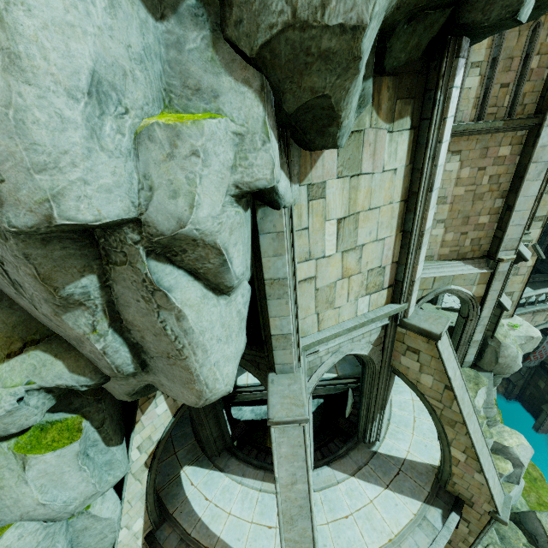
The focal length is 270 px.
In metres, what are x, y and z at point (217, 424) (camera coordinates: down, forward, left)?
(5.90, 10.76, 2.20)

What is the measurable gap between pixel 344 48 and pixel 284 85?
2.42 feet

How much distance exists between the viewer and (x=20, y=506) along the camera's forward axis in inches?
222

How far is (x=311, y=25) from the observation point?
2.72m

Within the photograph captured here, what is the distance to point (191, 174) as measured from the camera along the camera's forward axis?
3.00 metres

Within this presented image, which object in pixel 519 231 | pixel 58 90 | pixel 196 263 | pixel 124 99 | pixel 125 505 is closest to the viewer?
pixel 58 90

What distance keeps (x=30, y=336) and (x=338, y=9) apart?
21.2ft

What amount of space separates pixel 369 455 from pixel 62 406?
1076 centimetres

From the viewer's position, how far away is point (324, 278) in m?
6.48

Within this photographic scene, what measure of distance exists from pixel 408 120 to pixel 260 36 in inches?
161

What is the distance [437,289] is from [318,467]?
8.76 m

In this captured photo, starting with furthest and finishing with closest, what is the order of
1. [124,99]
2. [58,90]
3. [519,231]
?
[519,231] → [124,99] → [58,90]

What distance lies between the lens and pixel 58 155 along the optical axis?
234 cm

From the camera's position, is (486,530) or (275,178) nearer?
(275,178)

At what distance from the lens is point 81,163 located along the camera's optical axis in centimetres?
245

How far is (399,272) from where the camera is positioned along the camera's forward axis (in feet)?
24.3

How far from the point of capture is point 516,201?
10016 millimetres

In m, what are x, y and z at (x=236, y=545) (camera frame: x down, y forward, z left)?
(8.92, 9.02, 1.23)

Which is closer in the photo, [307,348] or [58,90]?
[58,90]

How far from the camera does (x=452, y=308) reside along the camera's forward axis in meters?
21.2

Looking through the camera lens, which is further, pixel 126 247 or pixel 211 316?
pixel 211 316

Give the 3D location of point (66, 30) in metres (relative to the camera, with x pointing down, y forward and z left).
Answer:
(-1.92, 2.16, 1.64)

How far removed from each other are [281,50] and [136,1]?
1395 millimetres
